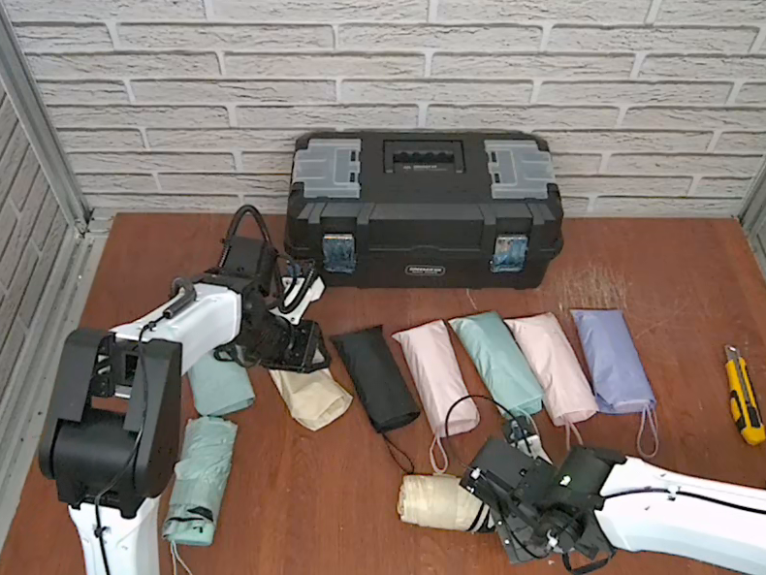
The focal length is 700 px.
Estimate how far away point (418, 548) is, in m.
0.87
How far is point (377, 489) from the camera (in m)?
0.92
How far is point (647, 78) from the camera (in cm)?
107.5
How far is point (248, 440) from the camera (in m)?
0.96
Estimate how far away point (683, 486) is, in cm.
55.5
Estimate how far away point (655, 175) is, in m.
1.21
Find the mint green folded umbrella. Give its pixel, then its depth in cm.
(207, 444), 91.0 cm
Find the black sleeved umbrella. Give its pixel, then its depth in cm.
(369, 360), 101.6 cm
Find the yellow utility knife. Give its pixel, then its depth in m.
(745, 405), 0.981 m
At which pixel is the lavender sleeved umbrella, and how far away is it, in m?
(620, 381), 0.994 m
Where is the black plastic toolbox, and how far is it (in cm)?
(364, 209), 99.9 cm
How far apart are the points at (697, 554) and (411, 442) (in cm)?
47.0
